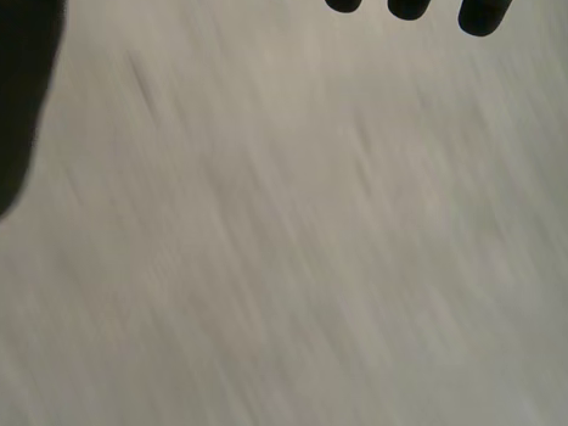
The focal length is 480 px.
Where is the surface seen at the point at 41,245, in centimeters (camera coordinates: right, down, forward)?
(-26.6, 3.6, 51.5)

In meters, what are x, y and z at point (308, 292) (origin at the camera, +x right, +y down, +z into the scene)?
(0.032, 0.107, 0.660)

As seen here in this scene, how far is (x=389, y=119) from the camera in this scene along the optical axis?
0.723 meters

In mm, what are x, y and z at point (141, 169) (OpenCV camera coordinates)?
(-170, -52, 562)

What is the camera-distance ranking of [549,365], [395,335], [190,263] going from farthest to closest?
[549,365] > [395,335] > [190,263]

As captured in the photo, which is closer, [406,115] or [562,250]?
[406,115]

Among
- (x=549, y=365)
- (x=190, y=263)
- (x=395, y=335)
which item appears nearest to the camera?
(x=190, y=263)

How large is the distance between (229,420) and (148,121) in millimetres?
383

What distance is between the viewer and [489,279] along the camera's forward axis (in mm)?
807

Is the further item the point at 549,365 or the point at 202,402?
the point at 549,365

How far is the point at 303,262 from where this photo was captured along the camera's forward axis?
2.156ft

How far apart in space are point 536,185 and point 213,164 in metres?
0.593

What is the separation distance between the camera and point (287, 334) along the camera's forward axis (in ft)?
2.120

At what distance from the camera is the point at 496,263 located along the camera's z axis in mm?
814

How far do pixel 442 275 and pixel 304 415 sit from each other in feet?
0.976

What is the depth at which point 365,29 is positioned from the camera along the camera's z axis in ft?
2.317

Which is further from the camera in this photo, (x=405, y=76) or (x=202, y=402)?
(x=405, y=76)

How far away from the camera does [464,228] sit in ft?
2.575

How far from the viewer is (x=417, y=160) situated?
0.746m

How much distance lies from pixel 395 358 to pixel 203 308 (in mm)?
306

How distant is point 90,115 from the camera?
21.10 inches

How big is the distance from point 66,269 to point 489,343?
0.654 metres

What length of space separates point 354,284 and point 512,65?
1.613 feet
